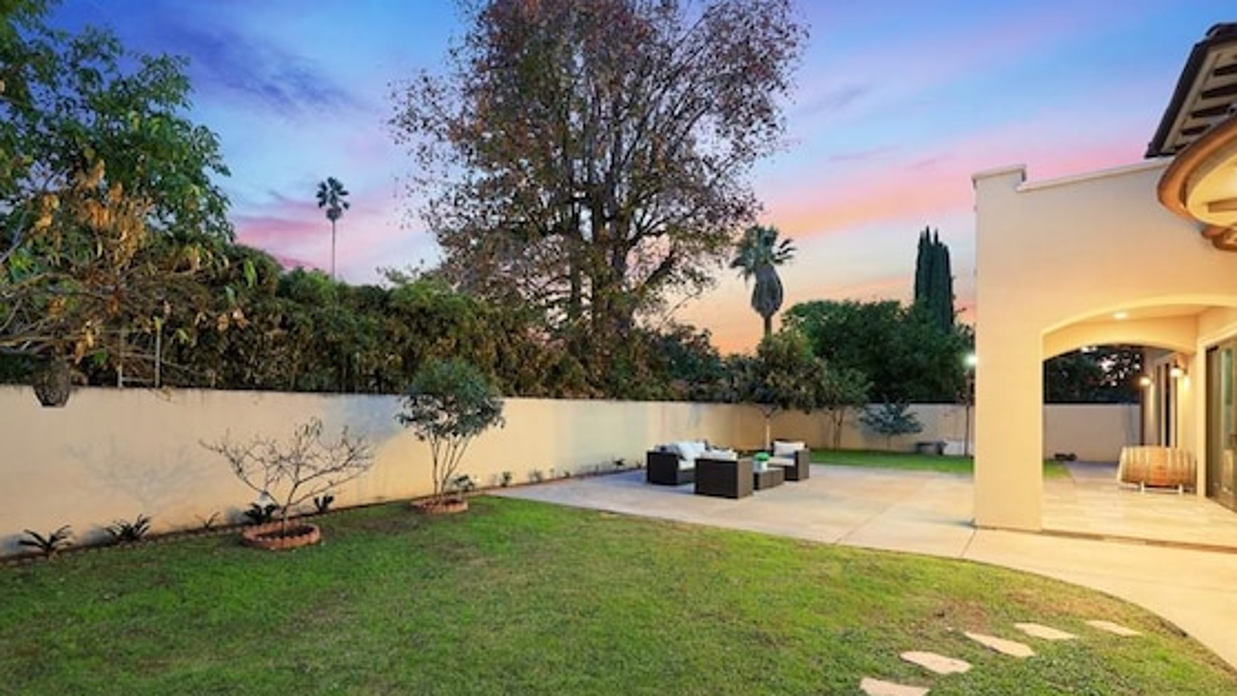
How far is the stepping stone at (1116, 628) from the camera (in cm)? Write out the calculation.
Edge pixels: (1086, 620), (1139, 635)
Actual span ≈ 40.5 cm
Apparent span = √((1139 − 1086)² + (635 − 620)²) = 55 px
Focal length ≈ 600 px
Distance from the camera = focal length × actual span / apparent span = 600 × 40.5 / 55 = 441.8 cm
